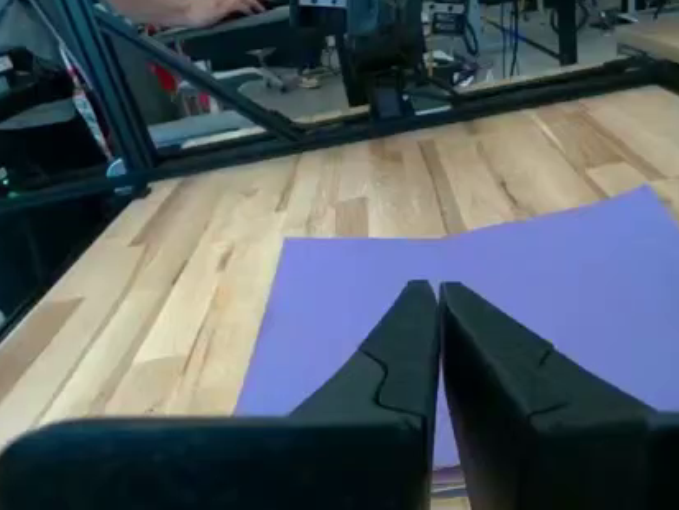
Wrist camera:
How far does the hand have to reach forward to get level with the purple sheet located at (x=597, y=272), in centimetres? -> 23.9 cm
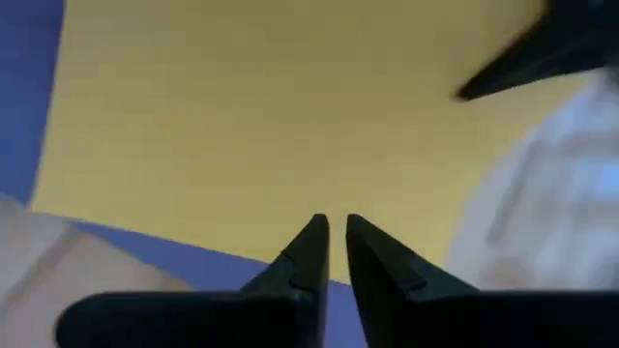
How far does the hand have to reach forward to get level with the yellow sheet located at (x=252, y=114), in centimetres? -> 13.5 cm
